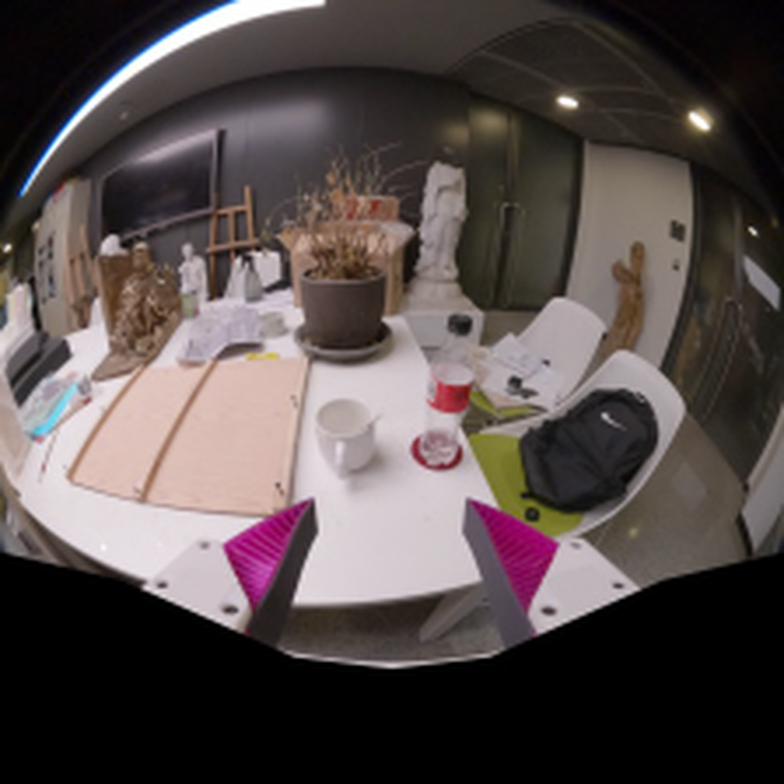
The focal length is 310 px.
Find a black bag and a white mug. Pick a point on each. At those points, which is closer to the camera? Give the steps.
Black bag: pixel (586, 460), depth ≈ 72.0 cm
White mug: pixel (344, 421), depth ≈ 50.1 cm
Compare the depths: 50.1 < 72.0
Closer to the camera: white mug
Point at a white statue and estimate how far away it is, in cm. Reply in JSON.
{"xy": [190, 271], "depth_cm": 200.2}
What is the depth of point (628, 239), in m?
2.347
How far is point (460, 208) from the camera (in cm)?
207.5
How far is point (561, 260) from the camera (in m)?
3.257
